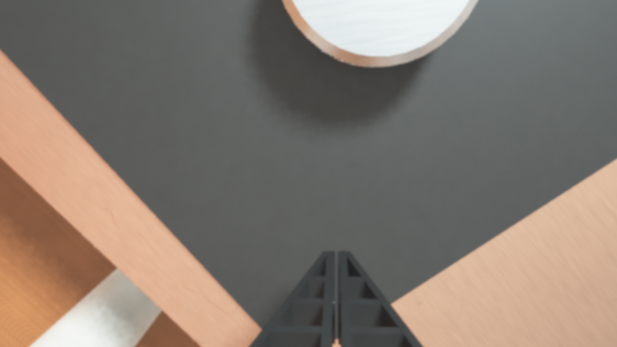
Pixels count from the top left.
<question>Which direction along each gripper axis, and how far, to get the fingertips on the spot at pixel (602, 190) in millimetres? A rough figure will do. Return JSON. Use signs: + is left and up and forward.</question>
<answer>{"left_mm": -141, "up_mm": 26, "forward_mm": 39}</answer>
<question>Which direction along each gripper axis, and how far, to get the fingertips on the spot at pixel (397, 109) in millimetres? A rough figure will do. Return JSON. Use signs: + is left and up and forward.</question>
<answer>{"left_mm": -31, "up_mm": 69, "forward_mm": 37}</answer>
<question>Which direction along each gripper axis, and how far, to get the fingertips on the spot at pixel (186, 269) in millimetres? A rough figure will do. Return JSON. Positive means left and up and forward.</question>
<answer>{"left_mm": 89, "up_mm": -26, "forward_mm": 44}</answer>
